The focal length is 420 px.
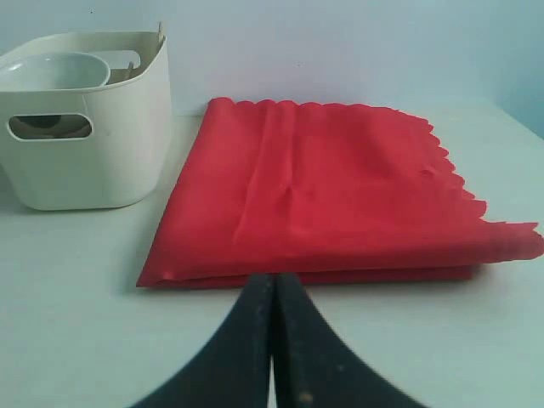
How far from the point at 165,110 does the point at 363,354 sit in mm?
393

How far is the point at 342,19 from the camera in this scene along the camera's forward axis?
62.3cm

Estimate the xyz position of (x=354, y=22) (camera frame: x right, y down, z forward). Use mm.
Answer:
(126, -245, 625)

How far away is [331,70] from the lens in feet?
2.19

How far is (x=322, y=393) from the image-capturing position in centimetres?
6.4

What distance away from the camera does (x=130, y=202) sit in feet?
1.56

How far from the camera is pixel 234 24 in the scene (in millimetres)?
623

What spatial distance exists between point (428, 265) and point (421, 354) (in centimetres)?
7.0

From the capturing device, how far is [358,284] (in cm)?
37.4

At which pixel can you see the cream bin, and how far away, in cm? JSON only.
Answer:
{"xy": [85, 161], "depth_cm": 43.2}

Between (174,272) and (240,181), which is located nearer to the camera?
(174,272)

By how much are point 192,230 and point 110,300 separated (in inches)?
3.59

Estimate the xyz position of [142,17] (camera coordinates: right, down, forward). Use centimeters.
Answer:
(-18.6, -24.8, 61.7)

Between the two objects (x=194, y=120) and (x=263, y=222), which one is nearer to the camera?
(x=263, y=222)

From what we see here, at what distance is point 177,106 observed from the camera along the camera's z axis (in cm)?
69.6

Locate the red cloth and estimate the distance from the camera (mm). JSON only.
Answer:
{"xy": [323, 200], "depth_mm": 461}

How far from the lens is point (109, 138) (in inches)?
16.62

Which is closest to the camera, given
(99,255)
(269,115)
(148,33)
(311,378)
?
(311,378)

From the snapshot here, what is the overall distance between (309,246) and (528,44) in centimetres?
54.3
